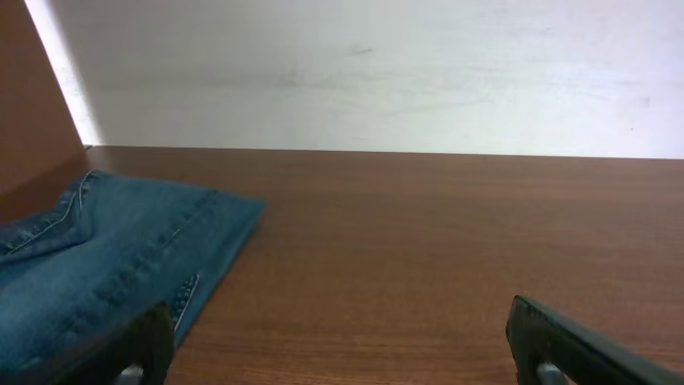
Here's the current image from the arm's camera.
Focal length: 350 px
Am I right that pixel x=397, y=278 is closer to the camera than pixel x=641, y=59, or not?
Yes.
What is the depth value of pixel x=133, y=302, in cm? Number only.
28.3
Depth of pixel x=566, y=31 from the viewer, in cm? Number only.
50.4
